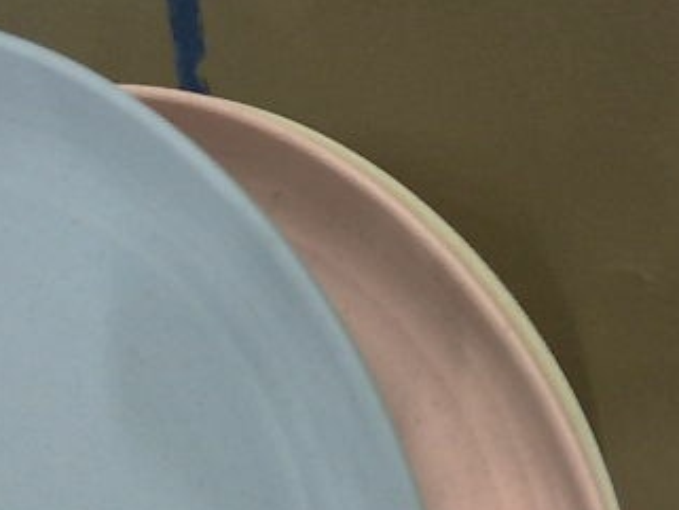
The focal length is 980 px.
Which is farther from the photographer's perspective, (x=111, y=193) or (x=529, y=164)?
(x=529, y=164)

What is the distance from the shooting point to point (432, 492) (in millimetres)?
212

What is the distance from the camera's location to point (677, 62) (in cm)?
19.6

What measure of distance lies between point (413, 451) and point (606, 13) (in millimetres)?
101

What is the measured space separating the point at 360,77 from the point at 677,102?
7.3 centimetres

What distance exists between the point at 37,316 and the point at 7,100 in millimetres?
43

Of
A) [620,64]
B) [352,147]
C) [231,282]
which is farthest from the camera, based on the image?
[352,147]

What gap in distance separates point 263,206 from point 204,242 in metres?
0.034

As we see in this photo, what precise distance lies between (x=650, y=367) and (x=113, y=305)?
11.1 cm

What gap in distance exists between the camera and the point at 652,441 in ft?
0.684

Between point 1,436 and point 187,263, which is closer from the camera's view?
point 187,263

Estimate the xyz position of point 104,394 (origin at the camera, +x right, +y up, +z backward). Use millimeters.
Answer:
(-46, -27, -195)

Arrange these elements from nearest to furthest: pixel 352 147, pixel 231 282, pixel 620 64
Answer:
pixel 231 282
pixel 620 64
pixel 352 147

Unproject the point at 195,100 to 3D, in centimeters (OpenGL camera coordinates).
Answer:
(-3.0, 3.3, -20.6)

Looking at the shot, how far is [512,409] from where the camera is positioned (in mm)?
192

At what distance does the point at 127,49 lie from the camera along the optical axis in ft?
0.850

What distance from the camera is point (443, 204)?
0.223 metres

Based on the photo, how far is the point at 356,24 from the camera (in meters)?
0.227

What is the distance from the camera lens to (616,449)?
21.2cm

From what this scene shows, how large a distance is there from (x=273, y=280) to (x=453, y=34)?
0.077 meters

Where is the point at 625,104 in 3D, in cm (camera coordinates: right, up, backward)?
(6.0, 3.1, -20.2)

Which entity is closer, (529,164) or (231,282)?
(231,282)

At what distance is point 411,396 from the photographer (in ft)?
0.685
